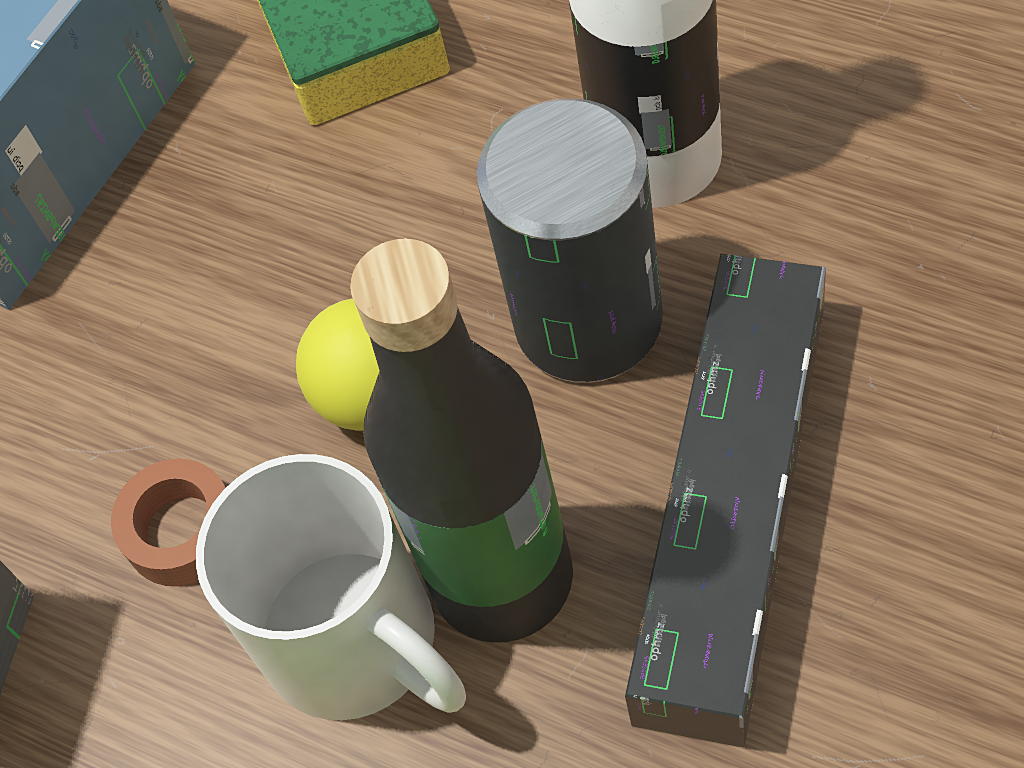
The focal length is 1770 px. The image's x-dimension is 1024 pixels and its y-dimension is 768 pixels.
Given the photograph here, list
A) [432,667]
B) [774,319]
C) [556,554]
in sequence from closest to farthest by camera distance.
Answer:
[432,667] → [556,554] → [774,319]

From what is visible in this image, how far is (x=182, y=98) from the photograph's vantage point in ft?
2.875

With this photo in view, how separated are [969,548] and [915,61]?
0.248 m

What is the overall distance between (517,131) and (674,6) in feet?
0.260

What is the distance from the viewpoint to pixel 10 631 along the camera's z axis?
737 mm

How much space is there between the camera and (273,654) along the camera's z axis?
2.128 feet

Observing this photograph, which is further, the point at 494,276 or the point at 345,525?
the point at 494,276

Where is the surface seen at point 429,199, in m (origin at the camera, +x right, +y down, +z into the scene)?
(-0.039, -0.086, 0.828)

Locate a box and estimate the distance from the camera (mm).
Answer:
(728, 503), 694 mm

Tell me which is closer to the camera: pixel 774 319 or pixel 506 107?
pixel 774 319

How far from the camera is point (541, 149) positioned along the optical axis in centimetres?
68.3

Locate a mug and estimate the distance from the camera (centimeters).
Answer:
[311,571], 74.0 centimeters

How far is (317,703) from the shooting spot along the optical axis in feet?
2.279

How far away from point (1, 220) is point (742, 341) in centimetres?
33.7

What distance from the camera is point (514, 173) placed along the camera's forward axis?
2.229 feet

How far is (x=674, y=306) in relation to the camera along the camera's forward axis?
0.784 metres

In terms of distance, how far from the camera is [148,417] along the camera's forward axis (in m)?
0.791

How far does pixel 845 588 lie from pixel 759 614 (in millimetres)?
58

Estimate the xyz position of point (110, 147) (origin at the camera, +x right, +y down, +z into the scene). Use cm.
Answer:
(-19.2, -11.3, 84.9)
